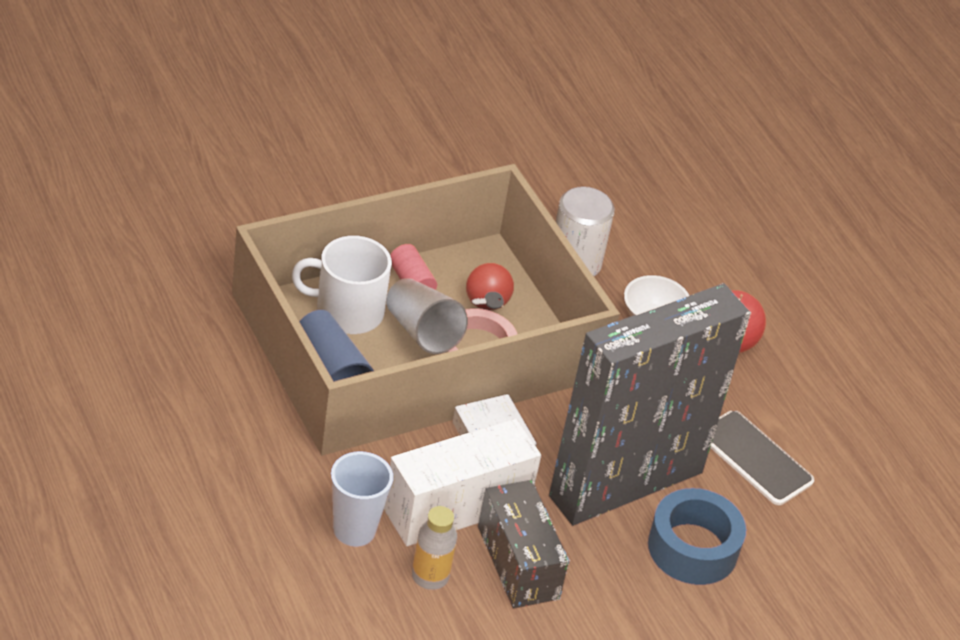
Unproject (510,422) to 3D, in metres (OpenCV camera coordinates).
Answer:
(0.037, 0.124, 2.699)

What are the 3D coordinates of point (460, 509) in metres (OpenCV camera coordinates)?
(-0.023, 0.226, 2.666)

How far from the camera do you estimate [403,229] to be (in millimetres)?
2978

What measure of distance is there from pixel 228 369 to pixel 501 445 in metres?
0.391

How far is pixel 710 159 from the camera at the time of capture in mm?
3250

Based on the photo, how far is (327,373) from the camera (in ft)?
8.806

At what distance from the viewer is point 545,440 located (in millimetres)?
2816

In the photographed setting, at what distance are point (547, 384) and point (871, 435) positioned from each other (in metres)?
0.428

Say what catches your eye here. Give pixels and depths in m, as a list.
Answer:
- mug [350, 282]: 2.838 m
- key [491, 300]: 2.909 m

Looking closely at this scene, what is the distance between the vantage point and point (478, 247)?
304.9 centimetres

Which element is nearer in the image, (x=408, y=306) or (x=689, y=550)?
(x=689, y=550)

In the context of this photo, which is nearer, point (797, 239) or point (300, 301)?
point (300, 301)

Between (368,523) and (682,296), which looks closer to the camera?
(368,523)

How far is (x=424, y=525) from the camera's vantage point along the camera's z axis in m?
2.579

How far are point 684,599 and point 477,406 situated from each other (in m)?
0.361

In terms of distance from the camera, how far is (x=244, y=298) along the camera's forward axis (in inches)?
113.55

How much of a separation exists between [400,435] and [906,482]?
25.51 inches

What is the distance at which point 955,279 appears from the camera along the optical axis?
123.35 inches
